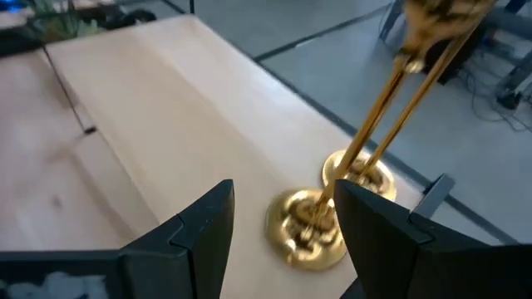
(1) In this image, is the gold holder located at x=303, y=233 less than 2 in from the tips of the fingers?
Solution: no
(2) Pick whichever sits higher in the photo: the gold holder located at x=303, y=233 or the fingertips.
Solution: the fingertips
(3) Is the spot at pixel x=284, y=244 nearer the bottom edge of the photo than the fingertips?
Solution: yes
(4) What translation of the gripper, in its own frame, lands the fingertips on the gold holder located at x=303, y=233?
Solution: right by 0.7 in, down by 2.7 in and forward by 2.4 in
